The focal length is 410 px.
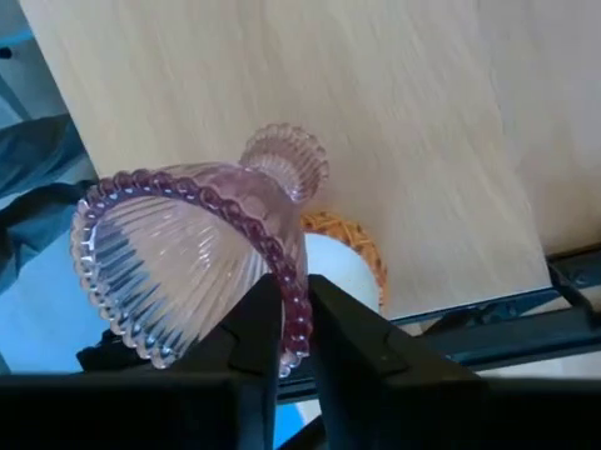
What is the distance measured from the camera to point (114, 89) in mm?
199

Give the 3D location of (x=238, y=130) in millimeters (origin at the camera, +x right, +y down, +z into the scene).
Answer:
(-30, -45, 194)

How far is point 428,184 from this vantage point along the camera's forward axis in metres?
0.19

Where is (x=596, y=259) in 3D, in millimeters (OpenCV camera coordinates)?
(205, 24, 305)

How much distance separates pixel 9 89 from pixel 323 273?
4.702 ft

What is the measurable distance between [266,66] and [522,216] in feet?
0.42

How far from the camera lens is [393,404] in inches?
2.27

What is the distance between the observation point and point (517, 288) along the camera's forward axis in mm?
192

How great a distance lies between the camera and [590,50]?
286 millimetres

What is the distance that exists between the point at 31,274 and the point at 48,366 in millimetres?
402

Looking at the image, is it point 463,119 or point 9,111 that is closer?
point 463,119

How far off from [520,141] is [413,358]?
0.960 ft

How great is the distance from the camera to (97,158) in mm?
212

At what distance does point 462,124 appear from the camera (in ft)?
0.58

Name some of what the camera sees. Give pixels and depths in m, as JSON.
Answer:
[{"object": "amber-patterned cup", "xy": [347, 270], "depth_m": 0.166}]

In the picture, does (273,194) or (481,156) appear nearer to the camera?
(273,194)

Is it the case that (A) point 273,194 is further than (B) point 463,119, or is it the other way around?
(B) point 463,119

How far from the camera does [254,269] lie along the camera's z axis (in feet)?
0.42
